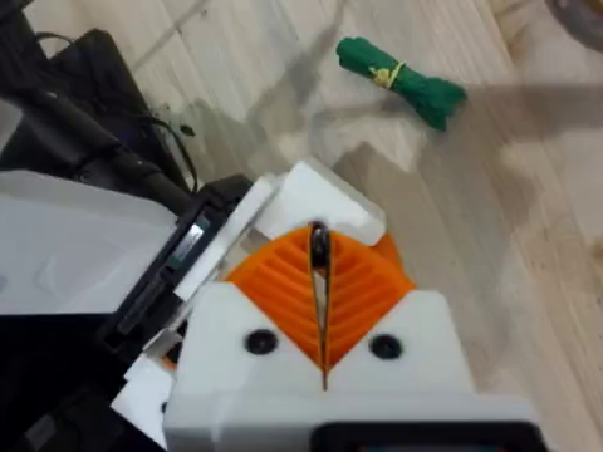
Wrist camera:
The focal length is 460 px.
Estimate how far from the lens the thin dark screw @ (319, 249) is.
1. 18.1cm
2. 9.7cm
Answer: 1
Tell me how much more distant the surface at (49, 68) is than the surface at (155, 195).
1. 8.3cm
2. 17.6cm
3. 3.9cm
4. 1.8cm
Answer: 2
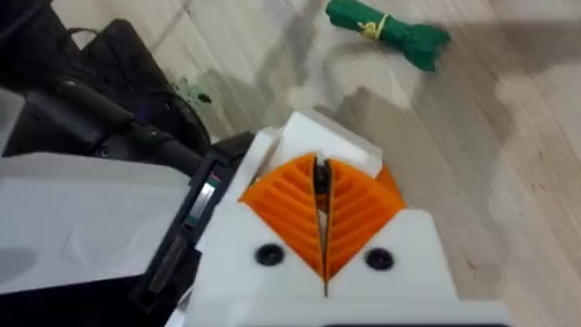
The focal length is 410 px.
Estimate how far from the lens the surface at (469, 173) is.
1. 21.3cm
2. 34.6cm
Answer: 2
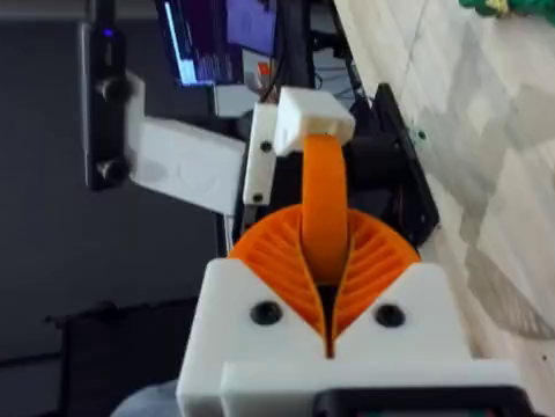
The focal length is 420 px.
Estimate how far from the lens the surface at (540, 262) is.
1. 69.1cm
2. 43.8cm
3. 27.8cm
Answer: 3
